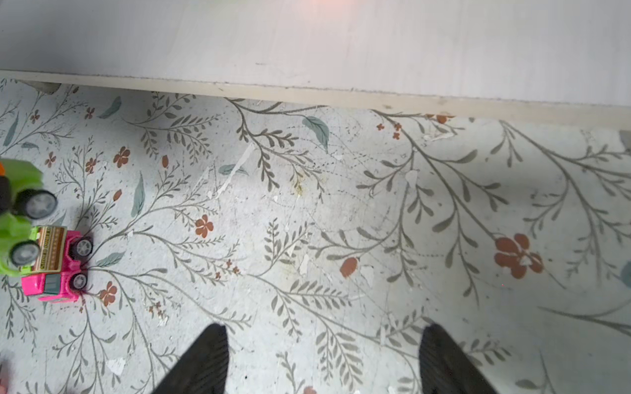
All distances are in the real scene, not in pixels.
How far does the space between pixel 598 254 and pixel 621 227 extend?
1.4 centimetres

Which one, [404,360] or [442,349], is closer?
[442,349]

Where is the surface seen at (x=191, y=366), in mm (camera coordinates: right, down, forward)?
(-28, 35, 82)

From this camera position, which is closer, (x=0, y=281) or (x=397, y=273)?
(x=397, y=273)

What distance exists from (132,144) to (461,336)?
0.849 feet

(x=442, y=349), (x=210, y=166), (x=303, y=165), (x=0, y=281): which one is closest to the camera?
(x=442, y=349)

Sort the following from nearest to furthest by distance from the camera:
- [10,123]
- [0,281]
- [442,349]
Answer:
[442,349]
[0,281]
[10,123]

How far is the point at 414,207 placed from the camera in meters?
0.174

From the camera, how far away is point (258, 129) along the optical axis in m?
0.222

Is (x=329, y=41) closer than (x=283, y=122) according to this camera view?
Yes

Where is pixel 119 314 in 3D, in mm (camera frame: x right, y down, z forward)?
(-132, 73, 242)

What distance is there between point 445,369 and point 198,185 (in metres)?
0.194

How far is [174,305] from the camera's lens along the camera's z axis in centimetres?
22.5

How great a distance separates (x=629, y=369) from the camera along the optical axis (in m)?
0.133

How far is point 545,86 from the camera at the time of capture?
0.327 ft

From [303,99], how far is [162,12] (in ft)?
0.344

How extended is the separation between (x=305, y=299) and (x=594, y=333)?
0.421ft

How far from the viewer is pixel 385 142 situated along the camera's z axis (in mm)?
186

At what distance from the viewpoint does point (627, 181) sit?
0.458 ft

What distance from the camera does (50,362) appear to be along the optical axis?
261mm

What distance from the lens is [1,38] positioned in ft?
0.837

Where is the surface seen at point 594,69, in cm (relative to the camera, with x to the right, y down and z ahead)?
(8.5, -3.6, 9.5)
